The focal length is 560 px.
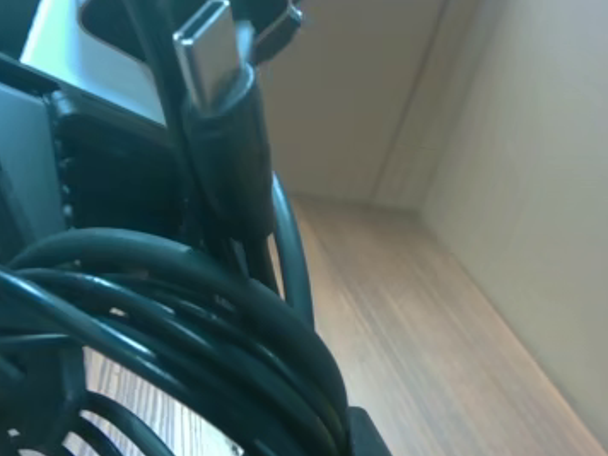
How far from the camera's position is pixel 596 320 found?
0.736 metres

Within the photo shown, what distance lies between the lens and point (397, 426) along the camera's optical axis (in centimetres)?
63.4

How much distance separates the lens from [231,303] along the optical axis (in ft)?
0.282

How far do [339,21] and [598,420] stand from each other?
73.3cm

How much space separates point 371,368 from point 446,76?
0.608 metres

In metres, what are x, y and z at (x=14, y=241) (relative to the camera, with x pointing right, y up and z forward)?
(-0.062, -0.003, 0.120)

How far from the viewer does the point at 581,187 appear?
784mm

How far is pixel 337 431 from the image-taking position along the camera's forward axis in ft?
0.274

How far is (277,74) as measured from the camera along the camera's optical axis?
0.964m

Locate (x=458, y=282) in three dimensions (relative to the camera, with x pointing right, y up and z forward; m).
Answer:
(0.274, -0.097, 0.969)

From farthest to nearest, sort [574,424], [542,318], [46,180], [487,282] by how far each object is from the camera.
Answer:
[487,282] > [542,318] > [574,424] > [46,180]

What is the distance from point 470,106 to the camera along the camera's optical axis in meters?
1.050

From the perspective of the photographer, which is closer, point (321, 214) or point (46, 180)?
point (46, 180)

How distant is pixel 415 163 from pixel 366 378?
55.3cm

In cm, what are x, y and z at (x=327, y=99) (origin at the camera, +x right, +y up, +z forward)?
(4.3, 23.2, 100.7)

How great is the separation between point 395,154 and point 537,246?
350 millimetres

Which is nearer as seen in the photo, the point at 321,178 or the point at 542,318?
the point at 542,318

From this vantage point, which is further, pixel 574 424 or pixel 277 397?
pixel 574 424

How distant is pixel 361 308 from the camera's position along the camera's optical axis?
0.821m

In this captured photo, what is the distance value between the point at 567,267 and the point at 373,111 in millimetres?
450

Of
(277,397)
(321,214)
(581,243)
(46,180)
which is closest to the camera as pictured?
(277,397)

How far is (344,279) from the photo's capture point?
87.6 centimetres

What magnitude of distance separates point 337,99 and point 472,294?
42.2 cm
